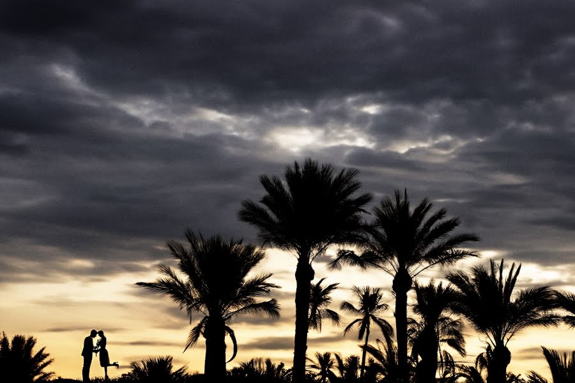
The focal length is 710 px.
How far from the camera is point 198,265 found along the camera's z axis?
31.8 m

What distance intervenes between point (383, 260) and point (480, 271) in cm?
568

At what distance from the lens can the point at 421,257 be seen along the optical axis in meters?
35.5

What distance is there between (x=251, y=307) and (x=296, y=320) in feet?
7.03

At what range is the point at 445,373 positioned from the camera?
27.8 metres

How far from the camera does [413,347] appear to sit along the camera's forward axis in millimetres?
31641

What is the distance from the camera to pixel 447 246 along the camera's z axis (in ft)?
116

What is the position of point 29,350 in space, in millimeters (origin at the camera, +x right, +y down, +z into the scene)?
(-10710, 6606, 29422)

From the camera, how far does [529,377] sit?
1652cm

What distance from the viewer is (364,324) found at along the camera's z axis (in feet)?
156

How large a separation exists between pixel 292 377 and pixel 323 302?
1288cm

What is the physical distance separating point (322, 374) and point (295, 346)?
3825 millimetres

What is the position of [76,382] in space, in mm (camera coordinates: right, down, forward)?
(-9071, 8245, 30594)

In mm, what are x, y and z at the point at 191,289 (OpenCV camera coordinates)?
(-4351, 4438, 32125)

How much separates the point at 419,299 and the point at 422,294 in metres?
1.22

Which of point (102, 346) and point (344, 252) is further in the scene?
point (344, 252)

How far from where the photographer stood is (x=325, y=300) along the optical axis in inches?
1724

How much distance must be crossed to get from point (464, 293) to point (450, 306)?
1.70 metres

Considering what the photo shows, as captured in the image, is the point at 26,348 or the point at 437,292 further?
the point at 437,292

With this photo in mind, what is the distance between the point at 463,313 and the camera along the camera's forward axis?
32.5 meters
